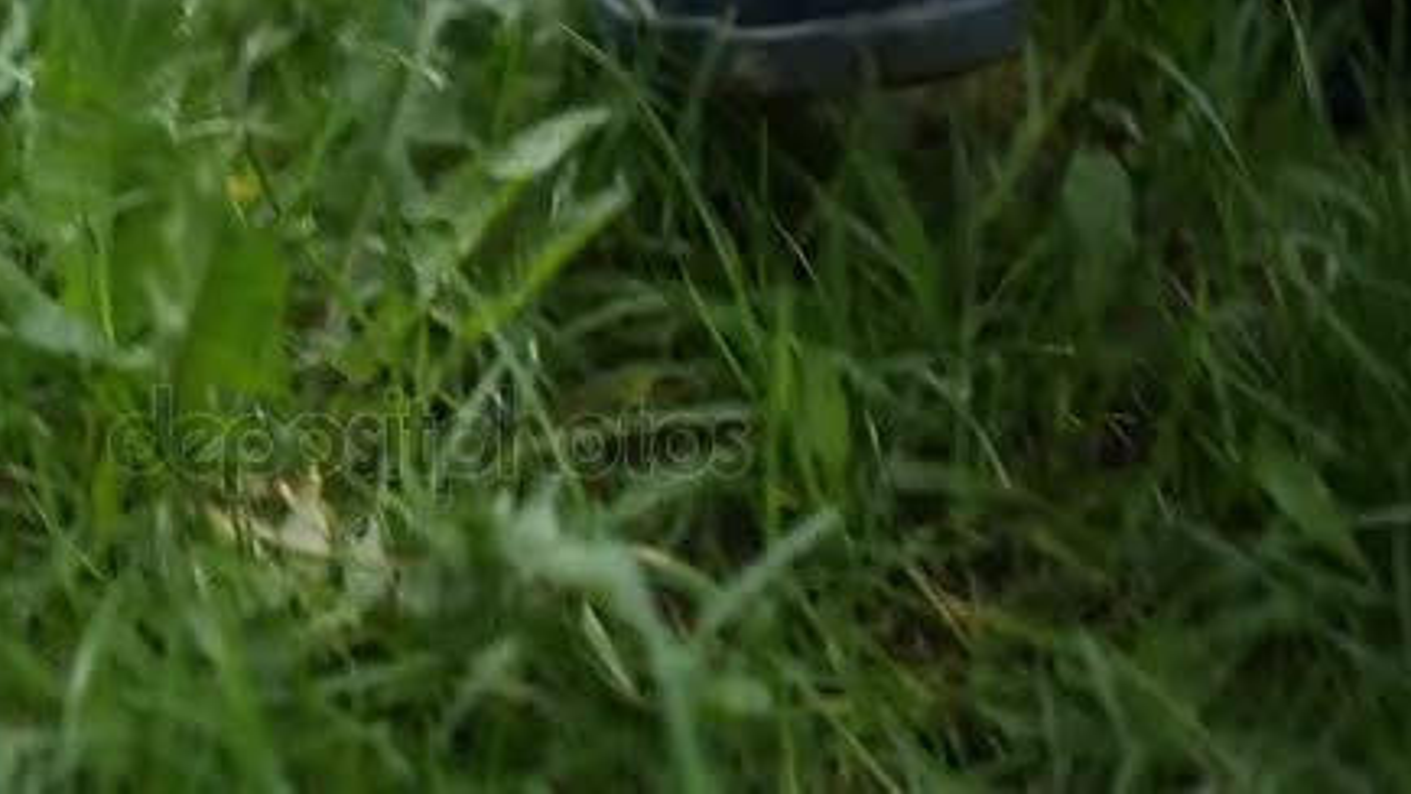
distance camera the shoe sole at (814, 40)
Give it in m. Number only.

1.26

What distance separates the spot at (726, 53) from the camera (m)? Number only.

1.27

The shoe sole at (814, 40) to the spot at (235, 314), how far (m)? Number only.

0.22

What's the depth of the spot at (235, 314) in this frame (m)? Number only.

1.14

What depth does the camera see the spot at (963, 460) at (m)? Number only.

1.18

what depth is the spot at (625, 53) at
Give it in m. Number only.

1.30

